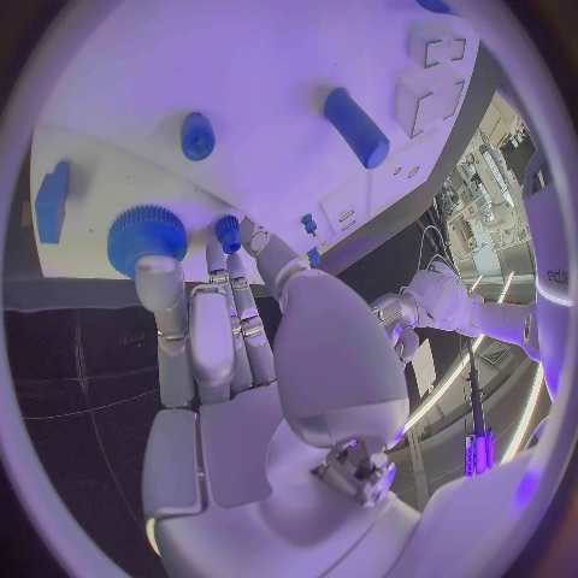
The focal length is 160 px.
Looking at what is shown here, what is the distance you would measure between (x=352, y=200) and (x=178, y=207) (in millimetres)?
192

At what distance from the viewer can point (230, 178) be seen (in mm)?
89

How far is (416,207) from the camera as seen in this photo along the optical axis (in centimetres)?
37.2

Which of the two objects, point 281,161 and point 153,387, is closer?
point 281,161

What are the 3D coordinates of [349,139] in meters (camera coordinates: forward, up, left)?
(0.064, 0.060, -0.033)

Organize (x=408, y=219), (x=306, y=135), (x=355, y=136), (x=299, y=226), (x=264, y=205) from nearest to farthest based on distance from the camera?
(x=355, y=136) < (x=306, y=135) < (x=264, y=205) < (x=299, y=226) < (x=408, y=219)

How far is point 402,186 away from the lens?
20.8cm

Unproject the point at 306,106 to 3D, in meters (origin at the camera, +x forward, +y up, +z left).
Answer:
(0.064, 0.076, -0.012)

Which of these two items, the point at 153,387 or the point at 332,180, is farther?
the point at 153,387

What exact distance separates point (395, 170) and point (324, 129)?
0.147 meters

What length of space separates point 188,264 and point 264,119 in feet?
0.455

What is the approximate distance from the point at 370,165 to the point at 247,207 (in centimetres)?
9.2

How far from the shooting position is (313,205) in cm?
16.8

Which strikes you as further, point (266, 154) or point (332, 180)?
point (332, 180)

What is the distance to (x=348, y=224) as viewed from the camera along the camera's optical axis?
9.52 inches

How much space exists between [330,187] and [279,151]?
0.264 feet

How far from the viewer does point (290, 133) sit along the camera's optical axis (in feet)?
0.253

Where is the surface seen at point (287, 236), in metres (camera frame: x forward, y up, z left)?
(0.204, 0.053, -0.004)

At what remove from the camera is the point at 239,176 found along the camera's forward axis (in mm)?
90

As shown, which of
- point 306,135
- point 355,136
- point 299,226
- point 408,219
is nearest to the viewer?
point 355,136

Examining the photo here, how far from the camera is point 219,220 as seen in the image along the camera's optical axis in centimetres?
12.3

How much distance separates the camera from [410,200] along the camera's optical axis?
294 millimetres
